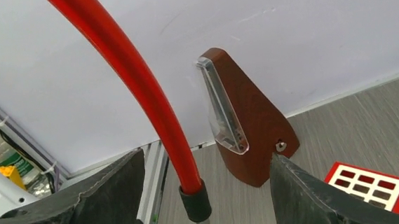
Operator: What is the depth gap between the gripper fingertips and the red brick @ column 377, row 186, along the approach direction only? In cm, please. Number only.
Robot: 7.8
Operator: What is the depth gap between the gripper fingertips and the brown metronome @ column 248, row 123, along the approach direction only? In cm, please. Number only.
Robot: 18.4
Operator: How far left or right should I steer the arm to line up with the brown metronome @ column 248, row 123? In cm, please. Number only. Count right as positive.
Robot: +5.5
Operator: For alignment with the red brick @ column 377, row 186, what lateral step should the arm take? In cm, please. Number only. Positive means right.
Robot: +18.9
